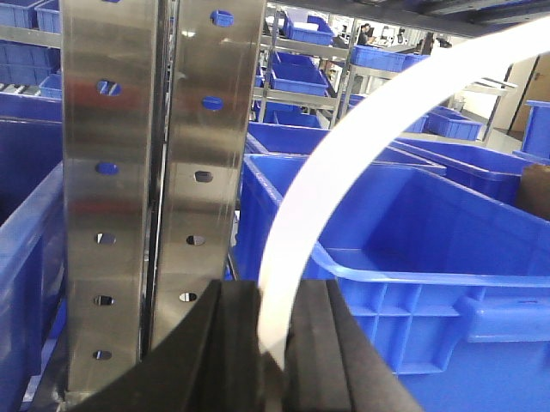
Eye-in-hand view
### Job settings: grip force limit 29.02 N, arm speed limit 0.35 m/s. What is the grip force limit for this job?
29.02 N

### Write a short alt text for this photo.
Gripper with curved white tube near blue bins

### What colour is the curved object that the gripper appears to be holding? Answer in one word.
White

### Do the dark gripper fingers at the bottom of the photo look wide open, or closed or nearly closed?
Closed or nearly closed

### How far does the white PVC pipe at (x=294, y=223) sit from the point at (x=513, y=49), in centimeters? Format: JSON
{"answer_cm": 6.1}

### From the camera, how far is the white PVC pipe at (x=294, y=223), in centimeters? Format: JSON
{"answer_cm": 9.9}

